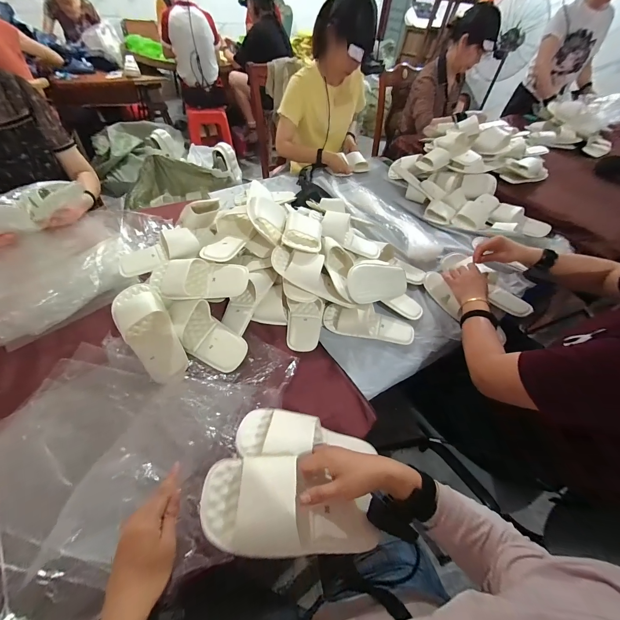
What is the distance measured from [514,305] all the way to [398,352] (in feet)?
1.19

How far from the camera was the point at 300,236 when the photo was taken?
0.69 m

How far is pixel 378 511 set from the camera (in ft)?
1.28

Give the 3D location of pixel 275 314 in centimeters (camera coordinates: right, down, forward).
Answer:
(-8.5, 1.0, 67.3)

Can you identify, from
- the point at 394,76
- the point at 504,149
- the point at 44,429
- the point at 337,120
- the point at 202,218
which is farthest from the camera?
the point at 394,76

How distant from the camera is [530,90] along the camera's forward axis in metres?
1.50

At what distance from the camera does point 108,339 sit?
1.895ft

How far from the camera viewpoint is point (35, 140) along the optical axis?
0.82 m

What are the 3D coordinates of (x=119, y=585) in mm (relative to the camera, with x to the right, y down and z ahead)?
(-206, 298, 295)

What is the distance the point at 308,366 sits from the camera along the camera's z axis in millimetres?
619

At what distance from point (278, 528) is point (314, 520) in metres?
0.07

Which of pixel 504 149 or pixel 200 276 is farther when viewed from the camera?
pixel 504 149

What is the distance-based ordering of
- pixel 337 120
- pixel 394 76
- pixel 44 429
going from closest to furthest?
1. pixel 44 429
2. pixel 337 120
3. pixel 394 76

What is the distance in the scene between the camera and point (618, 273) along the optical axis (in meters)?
0.60

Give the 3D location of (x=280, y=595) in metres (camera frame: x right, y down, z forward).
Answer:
(-0.050, 0.480, 0.458)

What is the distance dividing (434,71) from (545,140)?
1.997 ft

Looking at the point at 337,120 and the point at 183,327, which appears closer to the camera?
the point at 183,327

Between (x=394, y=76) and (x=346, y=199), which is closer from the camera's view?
(x=346, y=199)

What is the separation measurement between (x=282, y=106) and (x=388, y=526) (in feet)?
4.32

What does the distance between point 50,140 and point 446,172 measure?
137.4cm

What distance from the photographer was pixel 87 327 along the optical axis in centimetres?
64.4

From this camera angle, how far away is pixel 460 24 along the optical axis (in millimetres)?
1157

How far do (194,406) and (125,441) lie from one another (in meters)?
0.12
